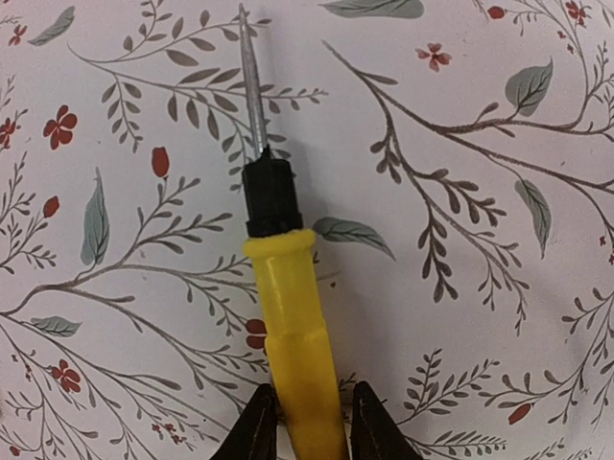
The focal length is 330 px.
> Quick sanity check: point (x=229, y=420) more than 4.9 centimeters out from the camera?
a: No b: Yes
b
> Quick sanity check: point (x=387, y=146) more than 6 centimeters out from the camera?
a: No b: Yes
b
> Quick sanity check: point (x=507, y=400) more than 7 centimeters out from the camera?
a: Yes b: No
a
> Quick sanity check: point (x=520, y=312) more than 20 centimeters out from the camera?
a: No b: Yes
a
